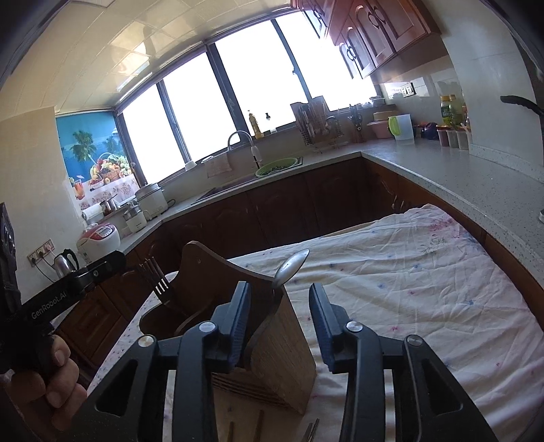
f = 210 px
The spoon at [292, 269] appears at a camera distance of 0.140 metres.
In camera coordinates, pixel [159, 282] has a depth of 0.198 metres.
The holder at [282, 340] appears at a camera distance of 0.136 metres.
In this image, the depth of the fork at [158, 282] is roughly 0.197 metres.
In camera coordinates, pixel [332, 58] has a depth of 1.303 metres.
